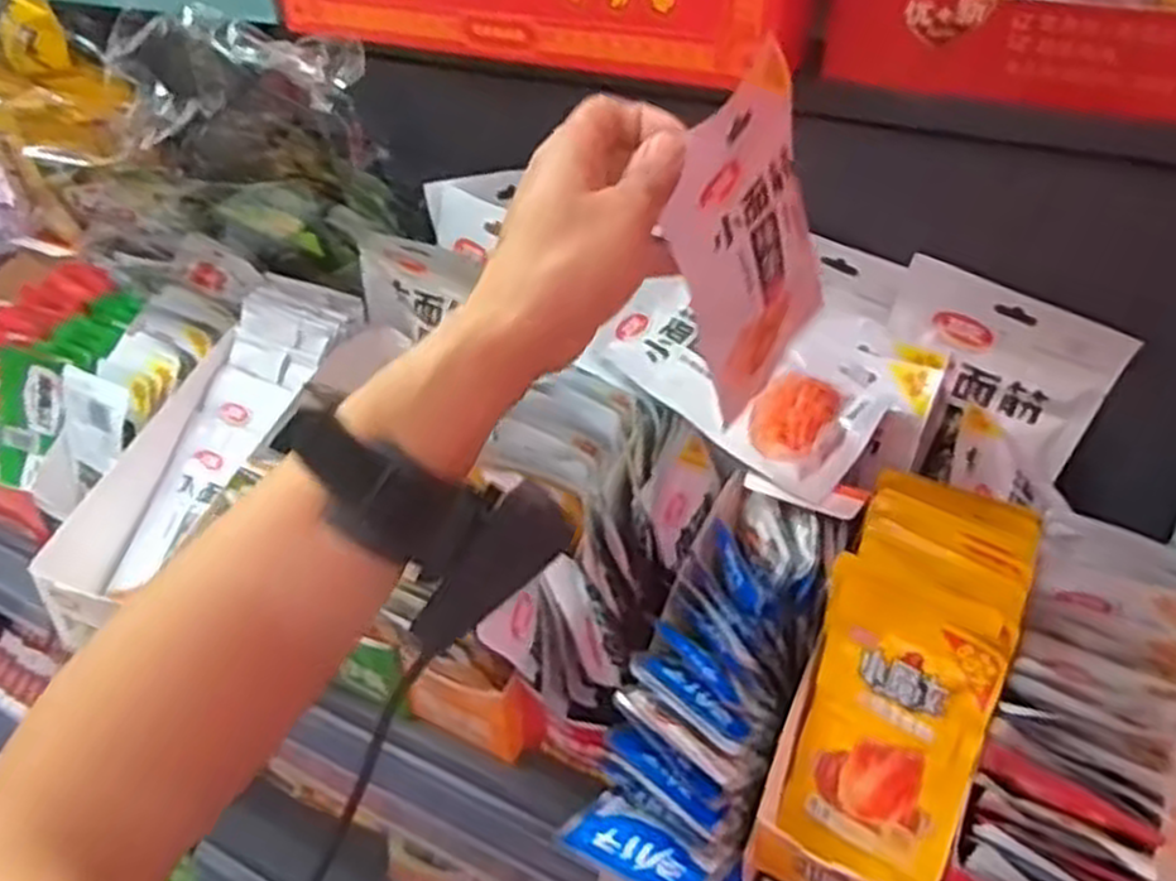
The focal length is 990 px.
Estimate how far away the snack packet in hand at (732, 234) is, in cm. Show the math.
Endpoints: (773, 45), (727, 425)
True size ≈ 18.4 cm
Size in the image = √((773 − 727)² + (425 − 45)²) = 383 px
Depth = focal length × true size ÷ size in the image = 990 × 18.4 ÷ 383 = 47.6 cm
